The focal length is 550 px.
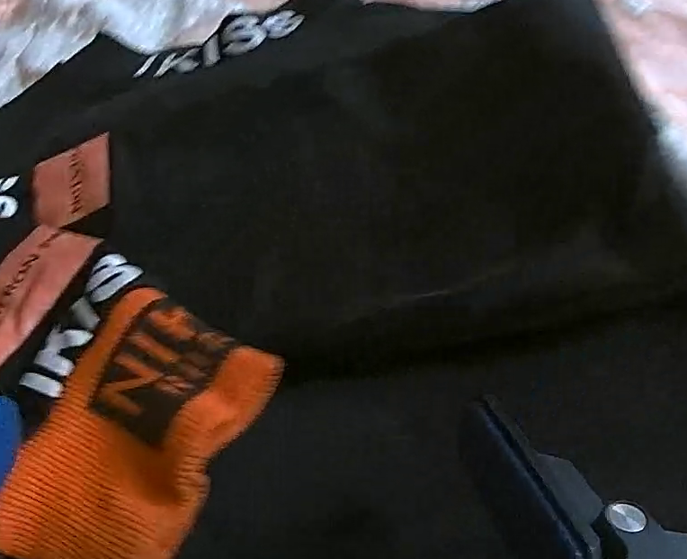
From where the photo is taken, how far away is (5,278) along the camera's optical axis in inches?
6.98

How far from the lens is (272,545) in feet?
0.40

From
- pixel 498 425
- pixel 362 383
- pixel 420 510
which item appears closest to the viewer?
pixel 498 425

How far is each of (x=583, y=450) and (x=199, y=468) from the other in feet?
0.32

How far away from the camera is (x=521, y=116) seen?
18.6cm

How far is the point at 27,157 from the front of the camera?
0.24 metres

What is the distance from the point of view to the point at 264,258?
0.18m

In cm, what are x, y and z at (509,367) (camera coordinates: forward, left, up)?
(14.4, -4.5, -2.4)

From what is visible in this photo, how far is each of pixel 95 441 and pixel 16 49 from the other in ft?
1.28

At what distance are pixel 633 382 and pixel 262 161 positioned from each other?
0.15m

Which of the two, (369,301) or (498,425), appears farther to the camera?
(369,301)

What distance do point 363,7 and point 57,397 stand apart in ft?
0.75

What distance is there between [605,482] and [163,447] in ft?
0.37

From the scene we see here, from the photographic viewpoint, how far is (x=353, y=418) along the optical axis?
0.14 m

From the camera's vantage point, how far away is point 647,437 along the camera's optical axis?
121 millimetres

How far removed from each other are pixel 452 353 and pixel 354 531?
0.06 metres

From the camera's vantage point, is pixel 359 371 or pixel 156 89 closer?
pixel 359 371

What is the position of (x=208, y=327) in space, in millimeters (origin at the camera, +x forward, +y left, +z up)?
(168, 42, -15)

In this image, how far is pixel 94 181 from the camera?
0.718 ft

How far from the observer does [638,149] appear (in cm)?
15.9

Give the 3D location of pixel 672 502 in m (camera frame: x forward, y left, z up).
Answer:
(0.110, -0.083, -0.054)

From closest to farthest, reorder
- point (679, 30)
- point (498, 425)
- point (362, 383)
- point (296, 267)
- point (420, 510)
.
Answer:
point (498, 425) → point (420, 510) → point (362, 383) → point (296, 267) → point (679, 30)

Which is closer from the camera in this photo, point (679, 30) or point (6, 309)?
point (6, 309)
